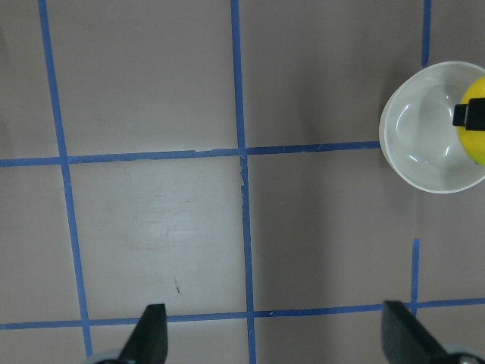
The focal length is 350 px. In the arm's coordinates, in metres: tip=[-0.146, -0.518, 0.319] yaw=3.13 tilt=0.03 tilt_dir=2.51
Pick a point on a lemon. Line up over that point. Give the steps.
Lemon: at (472, 139)
Spot straight below the gripper: (249, 195)
Error right in the picture ≈ 0.215 m
Error up in the picture ≈ 0.070 m
Picture right, in the arm's axes = (cos(yaw), sin(yaw)) = (cos(3.13), sin(3.13)) = (-1.000, 0.012)
Picture up, in the arm's axes = (-sin(yaw), cos(yaw)) = (-0.012, -1.000)
Move = error right × picture right + error up × picture up = 0.215 × (-1.000, 0.012) + 0.070 × (-0.012, -1.000) = (-0.216, -0.067) m
Goal = tip + move = (-0.146, -0.518) + (-0.216, -0.067) = (-0.362, -0.585) m
Length of the move = √((-0.216)² + (-0.067)²) = 0.226 m
Already lined up (within 0.02 m)? 0.226 ≥ 0.02, so no
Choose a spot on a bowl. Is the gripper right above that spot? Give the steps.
Bowl: at (421, 147)
Spot straight below the gripper: (249, 195)
Error right in the picture ≈ 0.231 m
Error up in the picture ≈ 0.059 m
Picture right, in the arm's axes = (cos(yaw), sin(yaw)) = (cos(3.13), sin(3.13)) = (-1.000, 0.012)
Picture up, in the arm's axes = (-sin(yaw), cos(yaw)) = (-0.012, -1.000)
Move = error right × picture right + error up × picture up = 0.231 × (-1.000, 0.012) + 0.059 × (-0.012, -1.000) = (-0.232, -0.056) m
Goal = tip + move = (-0.146, -0.518) + (-0.232, -0.056) = (-0.378, -0.574) m
Length of the move = √((-0.232)² + (-0.056)²) = 0.239 m
Lined up (within 0.02 m)? 0.239 ≥ 0.02, so no
